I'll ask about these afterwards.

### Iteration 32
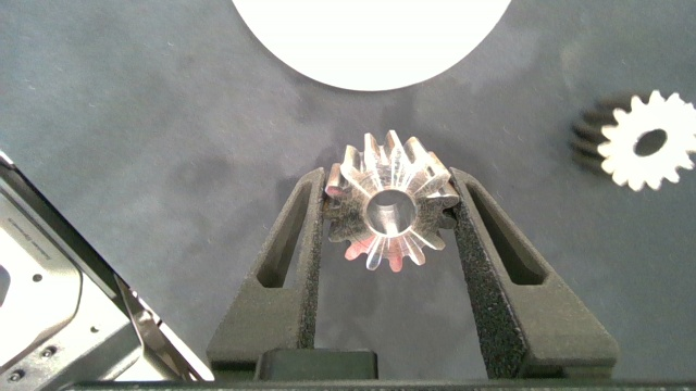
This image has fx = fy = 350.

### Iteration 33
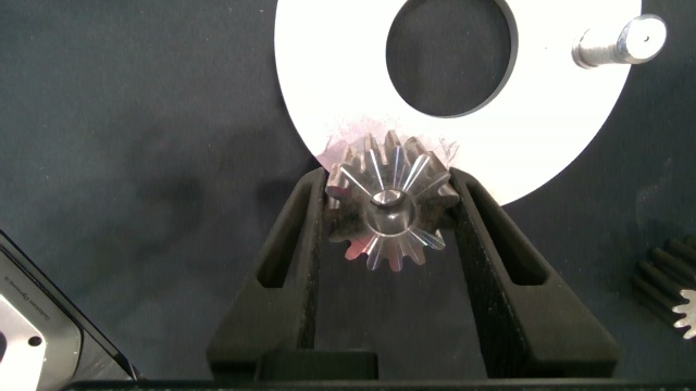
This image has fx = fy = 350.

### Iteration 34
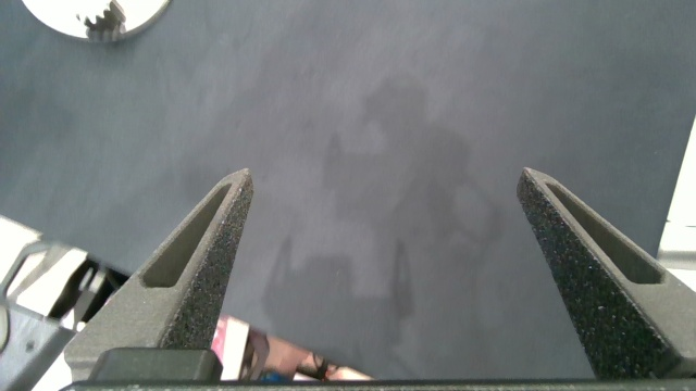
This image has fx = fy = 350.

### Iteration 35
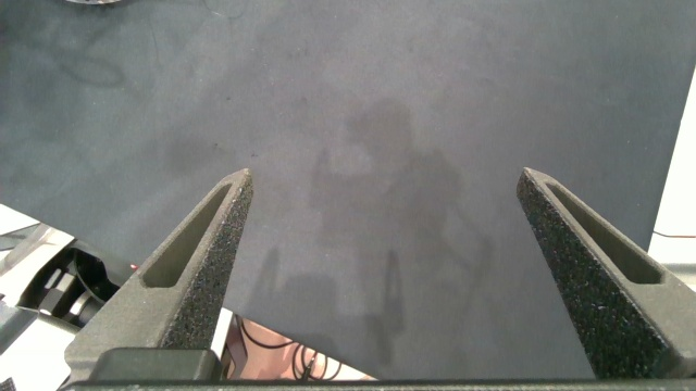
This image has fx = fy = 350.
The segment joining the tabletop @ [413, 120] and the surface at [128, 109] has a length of 0.252 m.
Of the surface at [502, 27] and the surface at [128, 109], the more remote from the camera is the surface at [502, 27].
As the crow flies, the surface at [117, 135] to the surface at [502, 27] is 0.381 m.
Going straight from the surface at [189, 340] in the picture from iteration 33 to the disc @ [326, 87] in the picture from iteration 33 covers 0.161 m.
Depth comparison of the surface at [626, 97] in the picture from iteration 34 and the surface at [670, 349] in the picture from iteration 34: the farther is the surface at [626, 97] in the picture from iteration 34.
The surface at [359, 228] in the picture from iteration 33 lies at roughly 0.110 m from the camera.
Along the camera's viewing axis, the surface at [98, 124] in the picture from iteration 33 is 0.160 m out.
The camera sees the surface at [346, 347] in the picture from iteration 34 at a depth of 0.311 m.
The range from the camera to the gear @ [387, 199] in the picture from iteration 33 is 0.106 m.
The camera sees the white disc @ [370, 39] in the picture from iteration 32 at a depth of 0.167 m.
